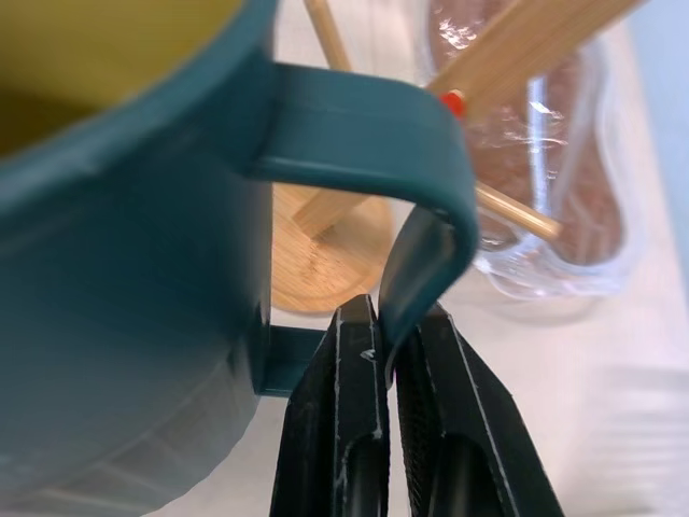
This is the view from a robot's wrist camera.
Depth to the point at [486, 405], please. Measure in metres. About 0.063 metres.
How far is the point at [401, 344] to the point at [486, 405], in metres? About 0.018 metres.
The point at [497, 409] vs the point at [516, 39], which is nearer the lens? The point at [497, 409].
